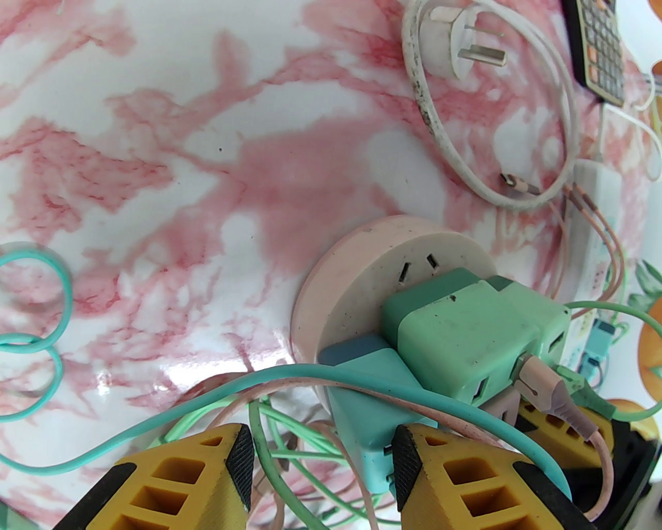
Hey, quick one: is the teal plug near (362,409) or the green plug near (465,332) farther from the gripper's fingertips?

green plug

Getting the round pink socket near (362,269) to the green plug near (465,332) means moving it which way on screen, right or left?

right

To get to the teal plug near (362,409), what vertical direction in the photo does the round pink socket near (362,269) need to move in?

down

